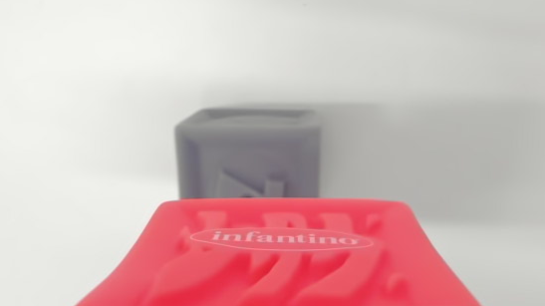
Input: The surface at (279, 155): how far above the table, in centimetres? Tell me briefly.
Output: It's 5.1 centimetres up.
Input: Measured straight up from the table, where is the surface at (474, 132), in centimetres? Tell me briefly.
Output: It's 0.0 centimetres up.
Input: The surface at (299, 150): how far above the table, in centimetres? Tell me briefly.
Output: It's 5.1 centimetres up.
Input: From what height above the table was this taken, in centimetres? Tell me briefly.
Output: The camera is at 24.1 centimetres.
